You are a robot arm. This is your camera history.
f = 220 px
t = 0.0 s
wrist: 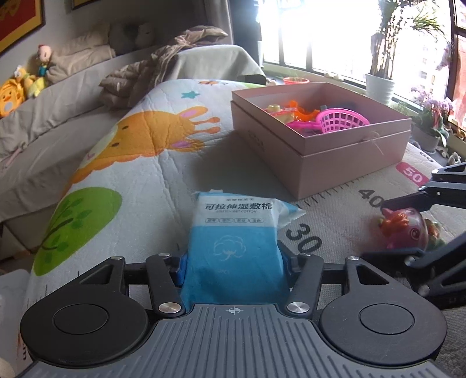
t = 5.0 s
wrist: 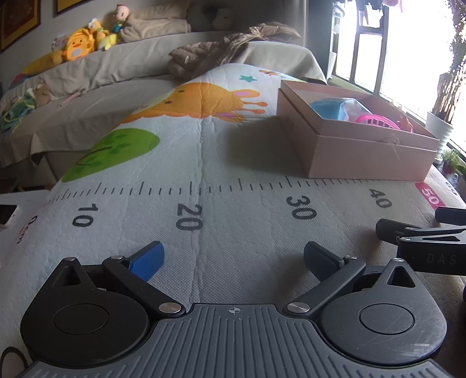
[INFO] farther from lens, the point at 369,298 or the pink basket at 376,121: The pink basket at 376,121
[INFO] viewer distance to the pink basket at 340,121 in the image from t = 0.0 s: 245 mm
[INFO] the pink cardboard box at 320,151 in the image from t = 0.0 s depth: 186 mm
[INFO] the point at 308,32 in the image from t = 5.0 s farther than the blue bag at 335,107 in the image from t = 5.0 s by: 719 mm
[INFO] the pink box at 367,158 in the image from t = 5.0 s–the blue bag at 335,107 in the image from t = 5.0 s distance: 81 mm
